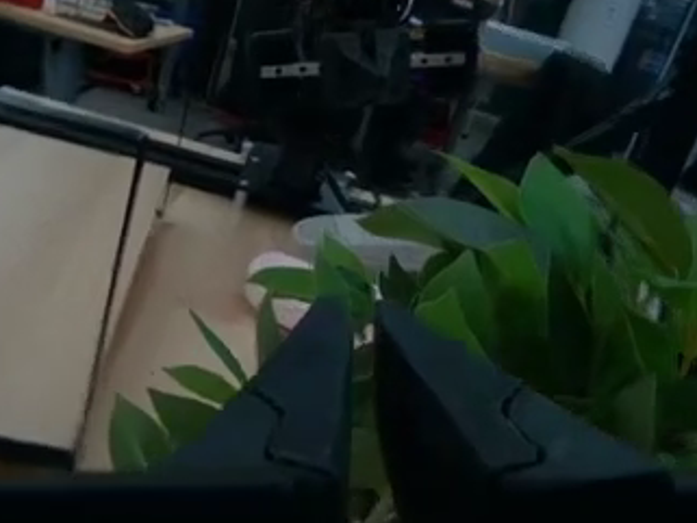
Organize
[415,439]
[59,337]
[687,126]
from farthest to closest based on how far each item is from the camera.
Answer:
1. [687,126]
2. [59,337]
3. [415,439]

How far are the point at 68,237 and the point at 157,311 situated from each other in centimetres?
8.1

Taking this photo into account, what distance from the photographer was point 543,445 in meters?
0.065

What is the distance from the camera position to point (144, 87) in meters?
4.604

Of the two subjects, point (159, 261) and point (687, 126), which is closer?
point (159, 261)

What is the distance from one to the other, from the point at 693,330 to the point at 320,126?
0.616 meters

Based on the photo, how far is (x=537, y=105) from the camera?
2.272 meters

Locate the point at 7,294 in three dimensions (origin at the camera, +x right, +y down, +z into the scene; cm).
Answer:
(-18.8, 1.8, 37.5)

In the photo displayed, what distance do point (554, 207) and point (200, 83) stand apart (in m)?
5.167

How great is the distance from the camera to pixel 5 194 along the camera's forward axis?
0.495m

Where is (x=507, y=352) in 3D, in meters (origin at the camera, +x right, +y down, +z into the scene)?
(0.035, 0.020, 0.160)

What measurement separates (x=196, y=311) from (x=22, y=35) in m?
2.338

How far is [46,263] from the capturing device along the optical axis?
419 millimetres

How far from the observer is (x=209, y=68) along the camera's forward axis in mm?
4986

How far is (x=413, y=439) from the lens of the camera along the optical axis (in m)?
0.085

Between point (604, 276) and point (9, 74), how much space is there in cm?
274.7

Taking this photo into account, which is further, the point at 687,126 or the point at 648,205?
the point at 687,126

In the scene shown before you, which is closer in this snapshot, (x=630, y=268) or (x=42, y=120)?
(x=630, y=268)

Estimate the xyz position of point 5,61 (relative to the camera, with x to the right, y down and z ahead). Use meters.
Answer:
(-1.248, -0.725, 2.425)

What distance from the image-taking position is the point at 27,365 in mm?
324

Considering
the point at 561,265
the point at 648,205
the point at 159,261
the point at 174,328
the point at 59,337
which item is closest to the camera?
the point at 561,265

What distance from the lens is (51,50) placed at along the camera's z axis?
2.418 m

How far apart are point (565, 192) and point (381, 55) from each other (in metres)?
0.401
